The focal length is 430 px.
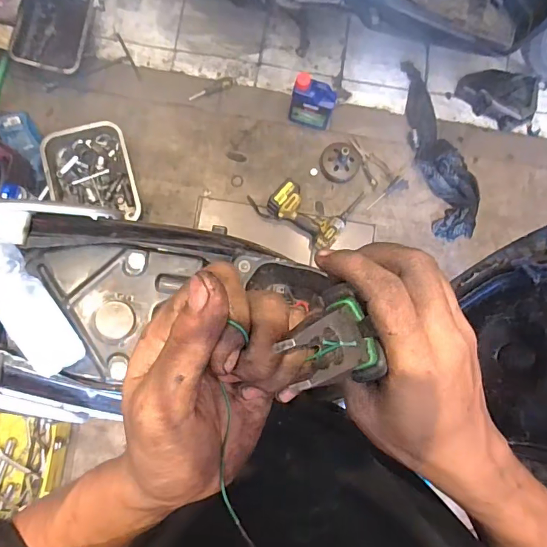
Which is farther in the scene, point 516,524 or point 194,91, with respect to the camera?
point 194,91

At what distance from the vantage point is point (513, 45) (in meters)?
1.53

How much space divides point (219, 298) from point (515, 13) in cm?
177.7

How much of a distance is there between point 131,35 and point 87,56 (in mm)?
193

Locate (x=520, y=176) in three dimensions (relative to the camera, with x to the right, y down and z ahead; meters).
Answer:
(0.969, -0.374, 1.754)

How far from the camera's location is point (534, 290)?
0.57m

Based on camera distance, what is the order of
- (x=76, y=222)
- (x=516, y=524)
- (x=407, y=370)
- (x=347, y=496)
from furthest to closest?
(x=76, y=222)
(x=347, y=496)
(x=516, y=524)
(x=407, y=370)

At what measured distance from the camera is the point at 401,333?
0.678 feet

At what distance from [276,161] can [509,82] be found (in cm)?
101.5

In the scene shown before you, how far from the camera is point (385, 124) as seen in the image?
1.72 meters

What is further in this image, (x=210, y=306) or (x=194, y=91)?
(x=194, y=91)

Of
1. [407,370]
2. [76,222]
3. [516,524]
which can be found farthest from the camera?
[76,222]

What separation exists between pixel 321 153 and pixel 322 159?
27 mm

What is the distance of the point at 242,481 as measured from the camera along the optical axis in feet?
0.94

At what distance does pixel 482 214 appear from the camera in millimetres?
1721

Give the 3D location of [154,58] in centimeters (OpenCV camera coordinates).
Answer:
(-44.9, -79.7, 168.9)

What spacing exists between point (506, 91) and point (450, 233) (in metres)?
0.66

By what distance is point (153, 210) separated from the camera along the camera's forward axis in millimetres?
1514

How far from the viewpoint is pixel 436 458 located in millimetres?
228

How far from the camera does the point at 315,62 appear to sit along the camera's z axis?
175.1cm

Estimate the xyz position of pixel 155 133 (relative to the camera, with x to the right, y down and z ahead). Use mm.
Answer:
(-430, -499, 1598)

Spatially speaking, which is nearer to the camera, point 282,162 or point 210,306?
point 210,306

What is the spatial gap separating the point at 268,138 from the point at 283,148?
70mm
